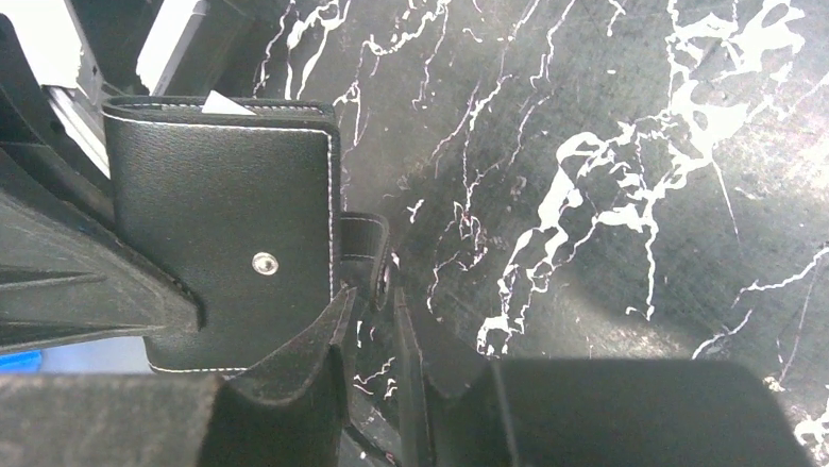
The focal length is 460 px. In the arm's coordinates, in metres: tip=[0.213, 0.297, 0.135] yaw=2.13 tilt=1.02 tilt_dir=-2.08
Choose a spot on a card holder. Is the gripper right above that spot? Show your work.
Card holder: at (217, 212)
Where the gripper would land: (514, 267)
Offset right in the picture ~ -0.040 m
Offset up in the picture ~ 0.028 m
Picture right, in the arm's axes = (cos(yaw), sin(yaw)) = (cos(2.13), sin(2.13)) = (-0.531, 0.848)
Picture up, in the arm's axes = (-sin(yaw), cos(yaw)) = (-0.848, -0.531)
Move = offset right * picture right + offset up * picture up = -0.040 * (-0.531, 0.848) + 0.028 * (-0.848, -0.531) = (-0.003, -0.049) m
Target = tip + move = (0.213, 0.297) + (-0.003, -0.049) = (0.210, 0.248) m
Distance to move = sqrt((-0.003)**2 + (-0.049)**2) = 0.049 m
Lined up (within 0.02 m)? 0.049 >= 0.02, so no
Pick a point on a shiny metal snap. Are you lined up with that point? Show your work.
Shiny metal snap: at (265, 262)
Where the gripper would land: (514, 267)
Offset right in the picture ~ -0.034 m
Offset up in the picture ~ 0.011 m
Picture right, in the arm's axes = (cos(yaw), sin(yaw)) = (cos(2.13), sin(2.13)) = (-0.531, 0.848)
Picture up, in the arm's axes = (-sin(yaw), cos(yaw)) = (-0.848, -0.531)
Move = offset right * picture right + offset up * picture up = -0.034 * (-0.531, 0.848) + 0.011 * (-0.848, -0.531) = (0.009, -0.035) m
Target = tip + move = (0.213, 0.297) + (0.009, -0.035) = (0.222, 0.262) m
Distance to move = sqrt(0.009**2 + (-0.035)**2) = 0.036 m
Lined up (within 0.02 m)? 0.036 >= 0.02, so no
